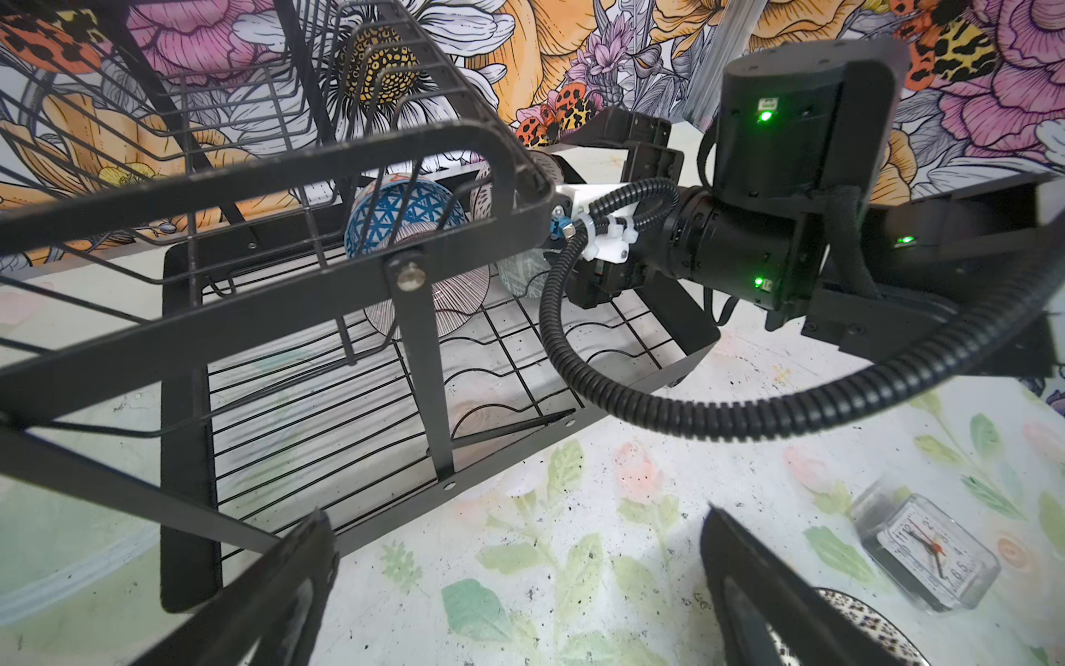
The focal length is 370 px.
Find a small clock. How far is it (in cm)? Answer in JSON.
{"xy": [941, 565], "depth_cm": 28.0}
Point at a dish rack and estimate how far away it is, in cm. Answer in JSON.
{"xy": [312, 412], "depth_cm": 32.1}
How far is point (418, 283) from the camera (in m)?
0.108
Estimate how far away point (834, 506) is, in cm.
32.2
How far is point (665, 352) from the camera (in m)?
0.369
